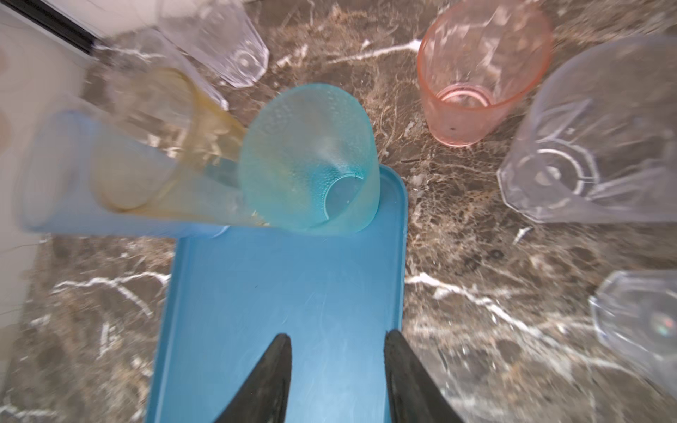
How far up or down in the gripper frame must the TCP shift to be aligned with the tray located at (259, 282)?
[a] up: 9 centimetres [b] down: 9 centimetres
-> b
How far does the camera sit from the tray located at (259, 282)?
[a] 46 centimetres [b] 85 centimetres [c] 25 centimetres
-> c
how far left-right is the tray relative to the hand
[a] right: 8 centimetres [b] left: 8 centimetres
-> b
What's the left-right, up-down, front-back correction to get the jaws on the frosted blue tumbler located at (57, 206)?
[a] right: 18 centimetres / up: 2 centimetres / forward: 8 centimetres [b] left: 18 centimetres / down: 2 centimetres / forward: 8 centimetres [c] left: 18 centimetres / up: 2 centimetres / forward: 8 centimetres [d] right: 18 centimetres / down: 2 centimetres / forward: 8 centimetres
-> c
